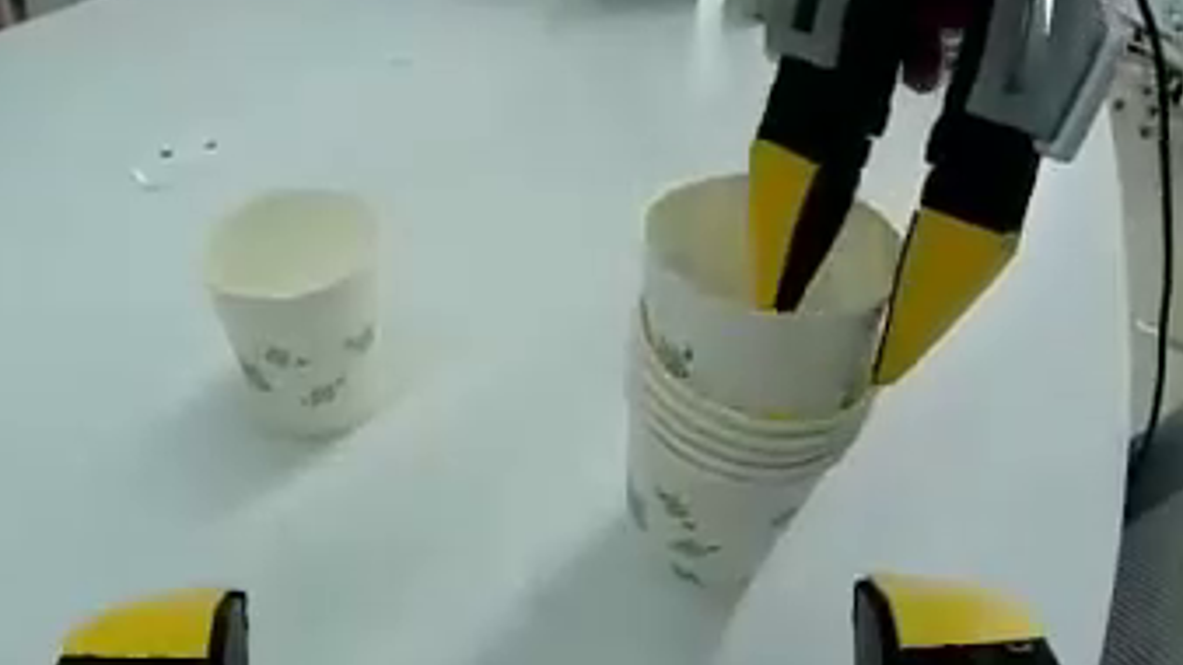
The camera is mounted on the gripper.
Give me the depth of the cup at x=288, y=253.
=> Maybe 26.4 centimeters.
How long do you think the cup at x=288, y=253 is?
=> close to 9.8 centimeters
